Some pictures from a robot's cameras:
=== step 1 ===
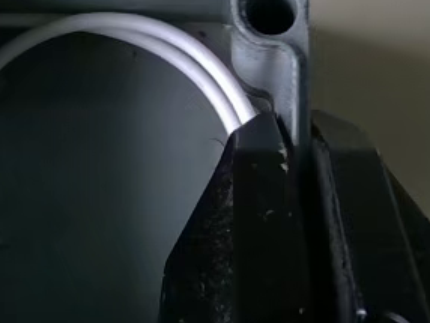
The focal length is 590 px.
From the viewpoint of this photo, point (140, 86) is 110 mm away.
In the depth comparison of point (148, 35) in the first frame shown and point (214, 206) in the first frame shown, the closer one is point (214, 206) in the first frame shown.
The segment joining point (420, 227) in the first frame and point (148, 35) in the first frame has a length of 59 mm.
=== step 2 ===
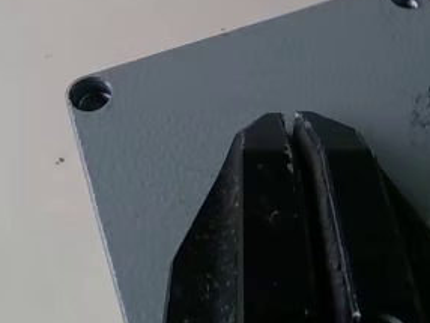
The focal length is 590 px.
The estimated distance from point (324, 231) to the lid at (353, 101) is 48 mm.
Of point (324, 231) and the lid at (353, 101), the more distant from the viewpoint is the lid at (353, 101).
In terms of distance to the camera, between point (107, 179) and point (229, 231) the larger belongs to point (107, 179).
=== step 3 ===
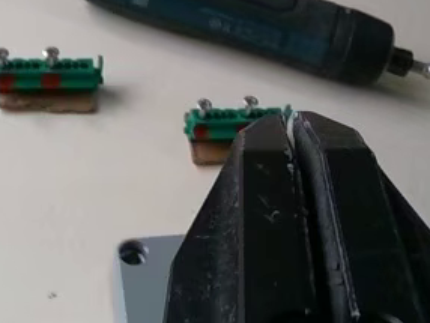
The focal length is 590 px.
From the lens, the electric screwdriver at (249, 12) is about 298 mm away.
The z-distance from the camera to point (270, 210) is 69 mm.
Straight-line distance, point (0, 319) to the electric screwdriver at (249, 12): 180 mm.
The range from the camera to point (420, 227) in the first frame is 68 mm.
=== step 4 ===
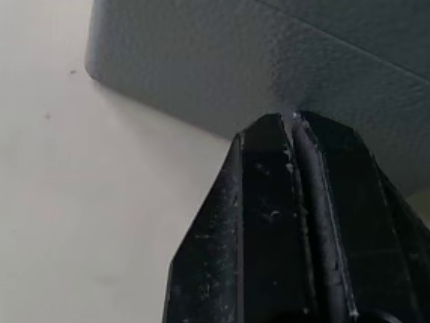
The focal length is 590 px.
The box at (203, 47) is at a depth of 93 mm.
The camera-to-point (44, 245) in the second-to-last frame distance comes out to 229 mm.
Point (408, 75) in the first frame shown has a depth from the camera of 119 mm.
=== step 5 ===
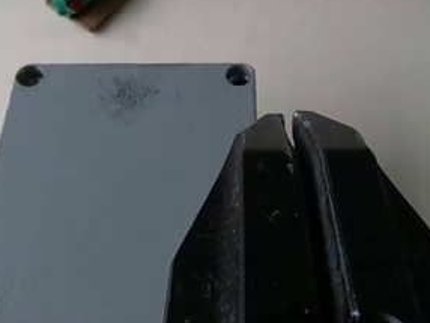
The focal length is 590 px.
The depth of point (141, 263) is 153 mm.
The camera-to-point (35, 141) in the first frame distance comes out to 111 mm.
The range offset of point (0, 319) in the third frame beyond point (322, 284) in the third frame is 143 mm.
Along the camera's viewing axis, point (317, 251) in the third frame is 68 mm out.
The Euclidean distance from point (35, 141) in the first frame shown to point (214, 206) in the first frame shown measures 52 mm.
